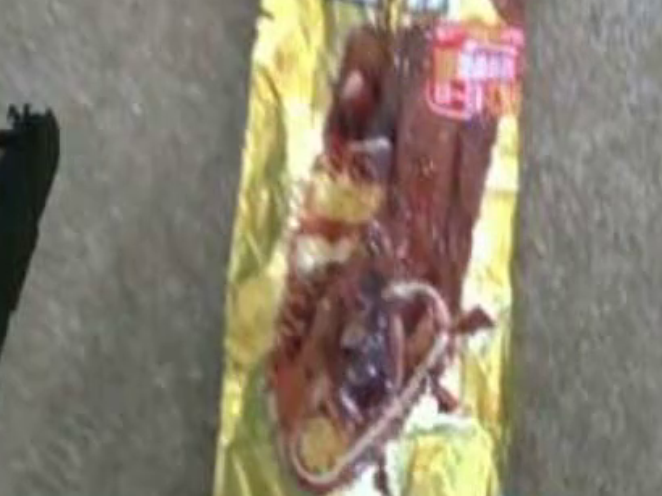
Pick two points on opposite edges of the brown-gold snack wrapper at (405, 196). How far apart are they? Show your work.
Physical size ~ 6.9 cm
Endpoints: (241, 181), (513, 207)
Size in the image = sqrt((513 - 241)**2 + (207 - 181)**2) = 273 px
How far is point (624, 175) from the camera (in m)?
0.214
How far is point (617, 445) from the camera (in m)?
0.198
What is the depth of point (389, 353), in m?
0.184
